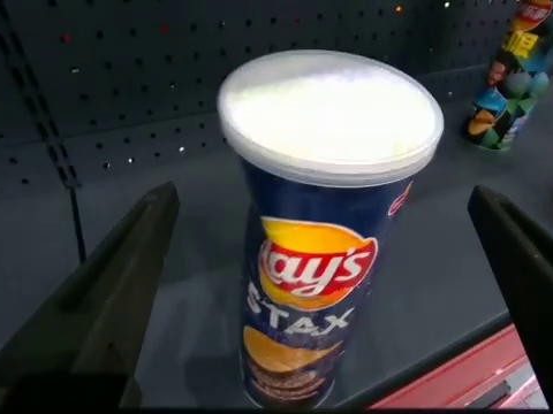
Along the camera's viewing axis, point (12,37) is 11.4 in out.
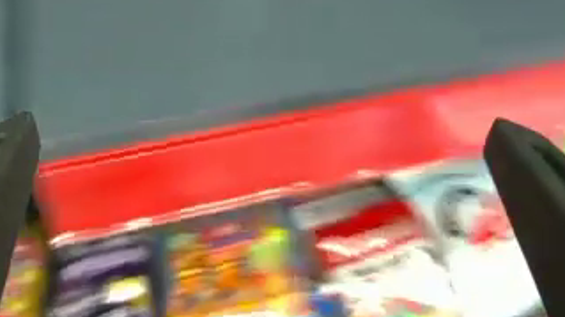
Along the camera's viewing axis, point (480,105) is 11.4 in out.
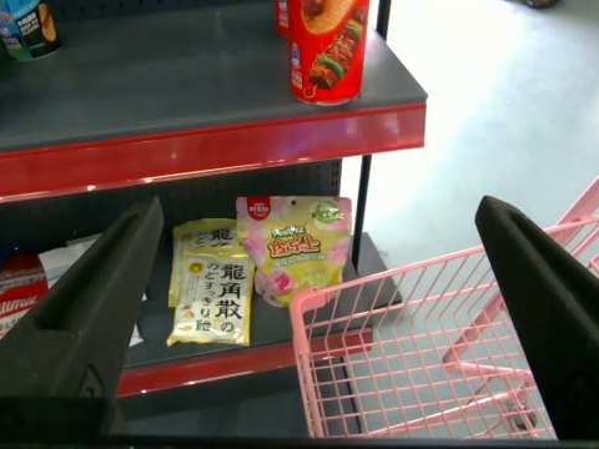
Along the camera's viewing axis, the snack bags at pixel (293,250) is 24.8 in out.
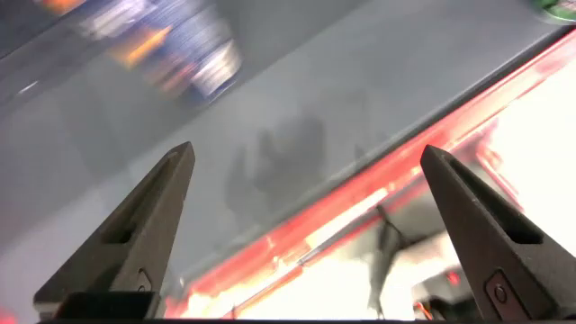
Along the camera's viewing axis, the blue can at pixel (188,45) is 8.9 in out.
